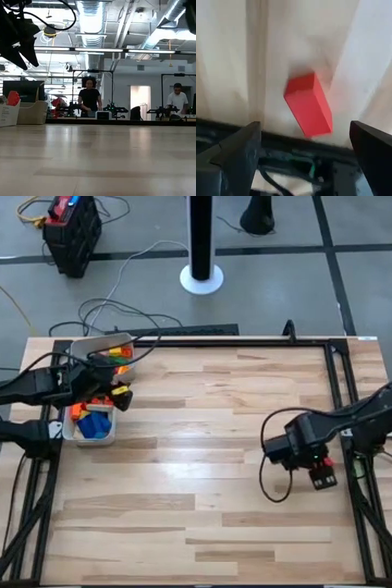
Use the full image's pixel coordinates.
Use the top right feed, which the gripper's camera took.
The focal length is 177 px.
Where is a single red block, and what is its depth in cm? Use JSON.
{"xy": [308, 104], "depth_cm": 16.2}
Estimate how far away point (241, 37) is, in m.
0.16
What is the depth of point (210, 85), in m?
0.20
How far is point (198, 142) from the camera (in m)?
0.25
